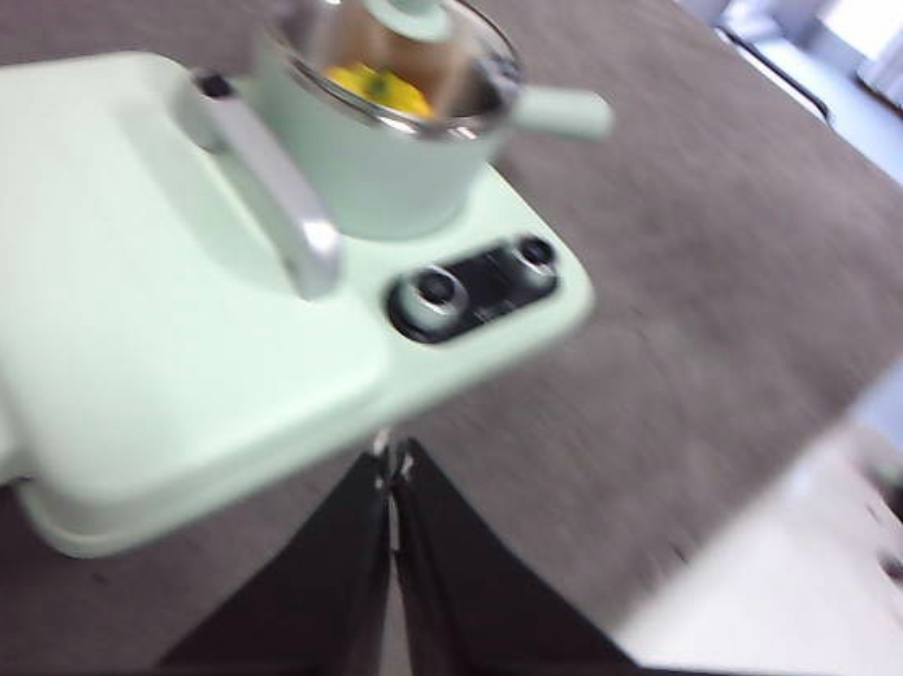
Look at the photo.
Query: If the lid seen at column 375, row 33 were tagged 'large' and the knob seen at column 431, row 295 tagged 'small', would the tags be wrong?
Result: No
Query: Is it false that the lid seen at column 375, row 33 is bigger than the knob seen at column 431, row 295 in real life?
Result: No
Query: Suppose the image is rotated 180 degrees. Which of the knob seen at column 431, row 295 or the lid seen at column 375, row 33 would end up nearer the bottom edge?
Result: The lid
